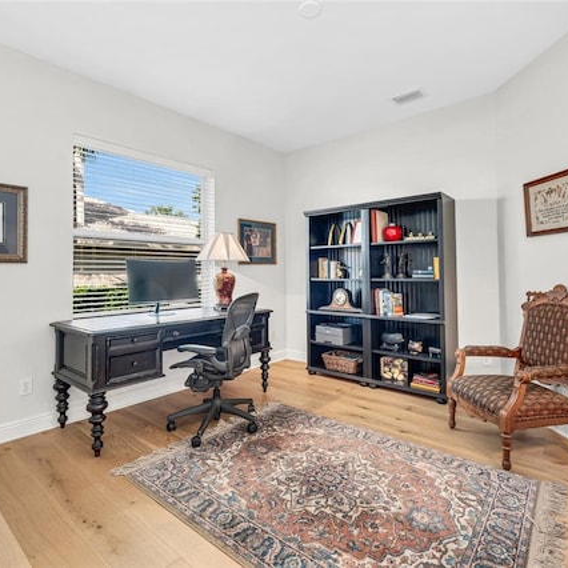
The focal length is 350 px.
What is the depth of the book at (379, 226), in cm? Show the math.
Endpoints: (376, 209), (376, 243)
Real size ≈ 34.2 cm
Apparent size = 243 - 209 = 34 px
Depth = focal length × real size / apparent size = 350 × 34.2 / 34 = 352.1 cm
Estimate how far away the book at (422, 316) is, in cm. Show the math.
Endpoints: (404, 316), (440, 316)
Real size ≈ 33.1 cm
Apparent size = 440 - 404 = 36 px
Depth = focal length × real size / apparent size = 350 × 33.1 / 36 = 321.8 cm
